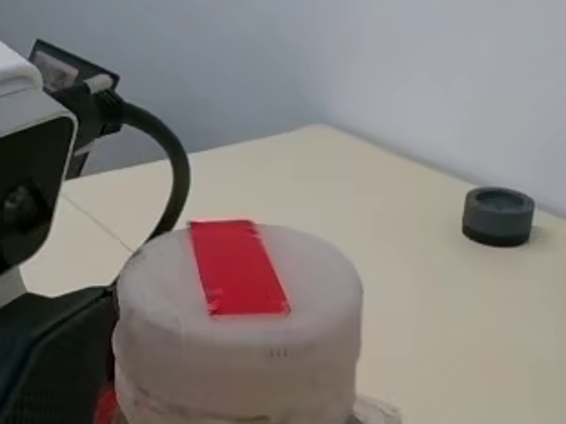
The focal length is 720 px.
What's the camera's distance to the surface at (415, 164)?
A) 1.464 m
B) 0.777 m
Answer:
B
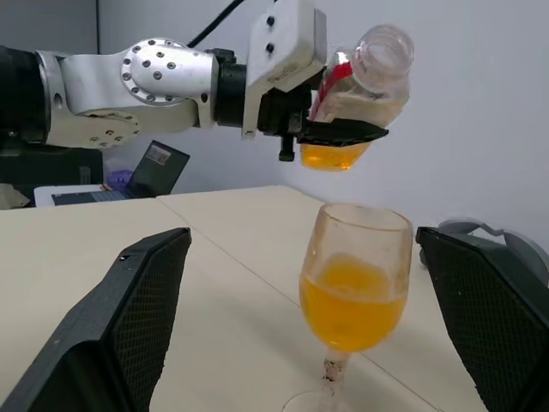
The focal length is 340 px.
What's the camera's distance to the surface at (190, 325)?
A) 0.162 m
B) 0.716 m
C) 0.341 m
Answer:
C
